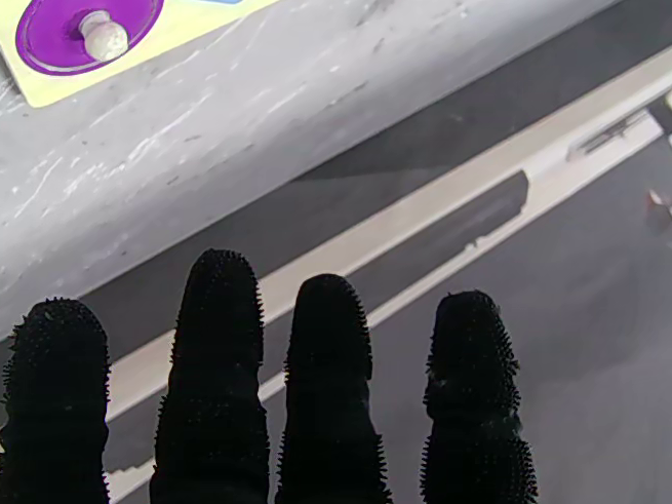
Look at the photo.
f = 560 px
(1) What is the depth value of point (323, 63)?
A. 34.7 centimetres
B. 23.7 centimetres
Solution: A. 34.7 centimetres
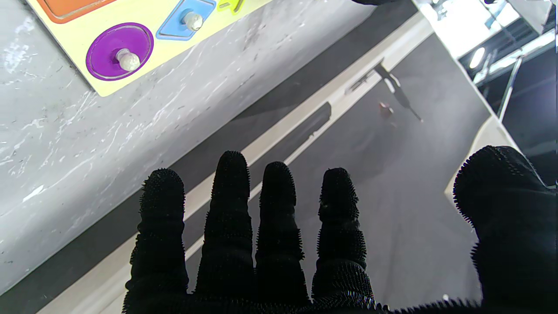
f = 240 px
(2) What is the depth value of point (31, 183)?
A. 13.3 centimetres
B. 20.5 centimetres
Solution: B. 20.5 centimetres
